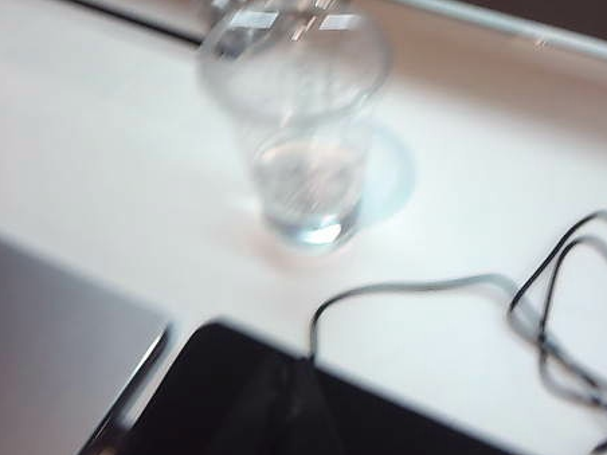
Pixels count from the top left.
1. Ignoring left-right and up-down, how far ahead of the fingers along the tool axis is the cup at (296,62) in inches? A rough figure will do.
8
